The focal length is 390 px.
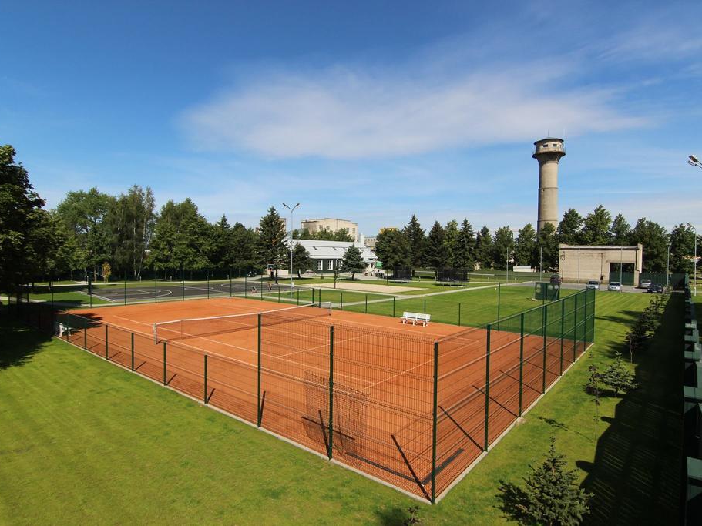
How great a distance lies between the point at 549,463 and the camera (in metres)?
7.22

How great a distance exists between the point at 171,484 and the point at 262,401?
4.56 metres

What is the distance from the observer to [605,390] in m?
14.3

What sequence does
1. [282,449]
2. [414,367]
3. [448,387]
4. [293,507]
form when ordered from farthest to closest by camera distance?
1. [414,367]
2. [448,387]
3. [282,449]
4. [293,507]

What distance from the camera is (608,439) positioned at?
10.6m

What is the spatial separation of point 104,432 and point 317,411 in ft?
20.2

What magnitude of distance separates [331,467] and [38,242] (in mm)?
31463

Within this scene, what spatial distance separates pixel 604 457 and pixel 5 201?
24947 millimetres

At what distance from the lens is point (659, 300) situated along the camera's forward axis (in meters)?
34.8

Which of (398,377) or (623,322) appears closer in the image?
(398,377)

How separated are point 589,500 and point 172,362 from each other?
16922mm

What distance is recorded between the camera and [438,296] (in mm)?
48573

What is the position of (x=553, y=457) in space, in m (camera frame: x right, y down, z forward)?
(3.78, 3.62, 7.16)

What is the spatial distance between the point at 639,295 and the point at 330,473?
5784cm

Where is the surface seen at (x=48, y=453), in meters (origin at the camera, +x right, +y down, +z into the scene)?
(-7.80, 4.91, 10.17)

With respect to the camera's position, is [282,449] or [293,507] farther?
[282,449]

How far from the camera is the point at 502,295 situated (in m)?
49.2

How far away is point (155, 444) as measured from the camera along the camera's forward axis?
1058 cm

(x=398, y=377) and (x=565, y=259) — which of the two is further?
(x=565, y=259)

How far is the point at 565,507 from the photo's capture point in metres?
6.65

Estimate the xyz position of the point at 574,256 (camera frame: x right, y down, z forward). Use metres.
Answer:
(42.61, -1.28, 73.19)

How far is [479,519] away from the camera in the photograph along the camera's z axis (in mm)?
7408

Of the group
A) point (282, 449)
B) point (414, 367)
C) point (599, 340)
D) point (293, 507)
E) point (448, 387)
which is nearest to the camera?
point (293, 507)
